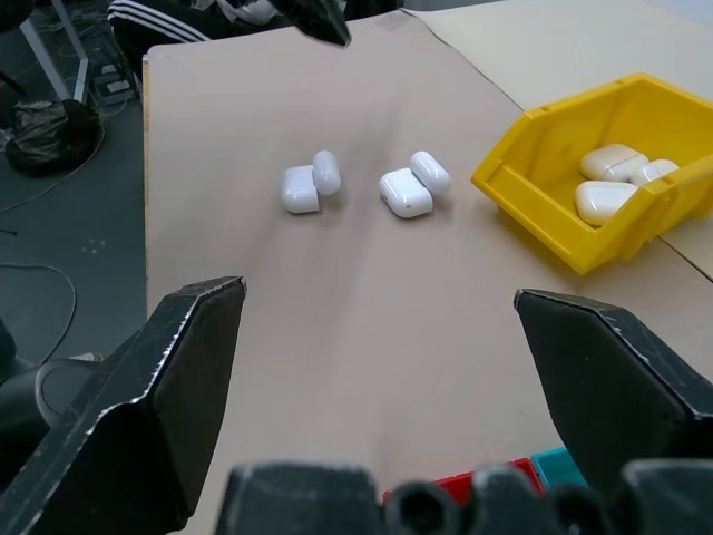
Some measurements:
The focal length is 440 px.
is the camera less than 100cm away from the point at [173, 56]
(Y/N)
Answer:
Y
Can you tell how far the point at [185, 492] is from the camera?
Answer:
About 6.5cm
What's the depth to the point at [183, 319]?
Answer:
About 6.9cm
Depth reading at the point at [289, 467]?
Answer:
About 5.0cm
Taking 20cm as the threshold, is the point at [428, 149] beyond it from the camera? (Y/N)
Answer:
Y
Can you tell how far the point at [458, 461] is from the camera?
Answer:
About 22.0cm
